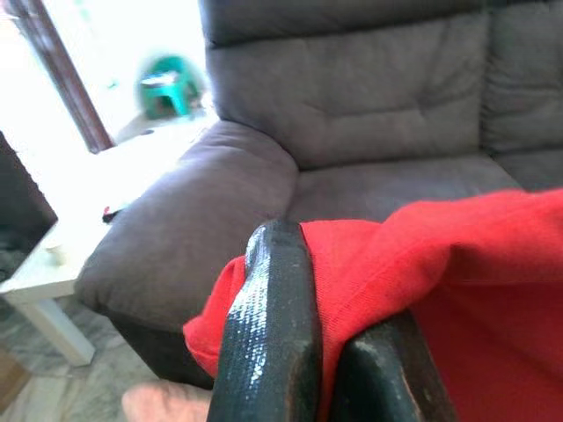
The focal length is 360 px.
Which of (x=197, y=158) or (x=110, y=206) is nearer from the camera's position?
(x=197, y=158)

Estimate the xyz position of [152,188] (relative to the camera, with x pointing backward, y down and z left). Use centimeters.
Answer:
(-66.7, -3.7, 24.7)

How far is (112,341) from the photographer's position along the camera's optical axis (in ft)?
3.606

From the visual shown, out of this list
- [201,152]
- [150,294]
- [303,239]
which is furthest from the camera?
[201,152]

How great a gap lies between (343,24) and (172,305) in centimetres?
71.2

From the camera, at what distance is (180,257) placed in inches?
20.27

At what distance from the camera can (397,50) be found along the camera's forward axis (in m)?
0.823

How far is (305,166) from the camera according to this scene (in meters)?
0.910

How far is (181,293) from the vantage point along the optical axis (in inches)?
19.28

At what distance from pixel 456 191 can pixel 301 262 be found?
2.444ft

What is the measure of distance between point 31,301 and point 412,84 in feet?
3.435

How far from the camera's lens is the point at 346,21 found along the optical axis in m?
0.819

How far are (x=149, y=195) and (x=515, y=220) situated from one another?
0.646 meters

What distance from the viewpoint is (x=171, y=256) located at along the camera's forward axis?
51.2 centimetres

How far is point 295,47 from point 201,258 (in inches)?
22.87

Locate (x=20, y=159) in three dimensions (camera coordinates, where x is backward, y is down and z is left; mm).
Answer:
(-1000, -137, 741)

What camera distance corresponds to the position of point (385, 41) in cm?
82.5

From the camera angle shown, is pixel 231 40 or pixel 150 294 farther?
pixel 231 40

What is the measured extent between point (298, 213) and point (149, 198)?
292 mm

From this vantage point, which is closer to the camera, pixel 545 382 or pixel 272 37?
pixel 545 382

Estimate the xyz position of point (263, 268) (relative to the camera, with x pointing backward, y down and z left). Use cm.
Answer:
(-6.6, 1.1, 0.4)

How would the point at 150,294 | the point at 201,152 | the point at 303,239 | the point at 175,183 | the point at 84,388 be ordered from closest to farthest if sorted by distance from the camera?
the point at 303,239
the point at 150,294
the point at 175,183
the point at 201,152
the point at 84,388

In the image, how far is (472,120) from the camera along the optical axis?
844 millimetres
